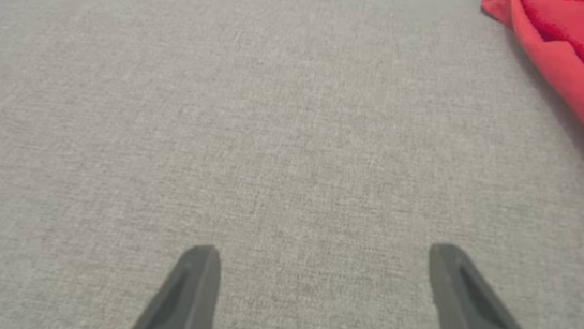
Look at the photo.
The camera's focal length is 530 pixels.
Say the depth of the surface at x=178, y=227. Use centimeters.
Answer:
17.5 centimeters
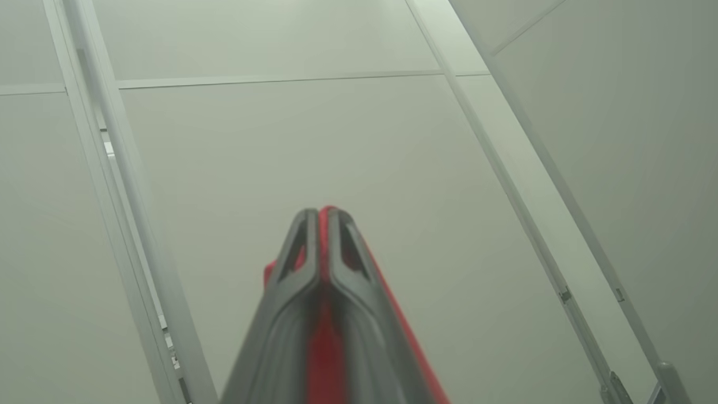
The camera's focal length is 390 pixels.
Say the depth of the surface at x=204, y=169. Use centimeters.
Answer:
63.3 centimeters
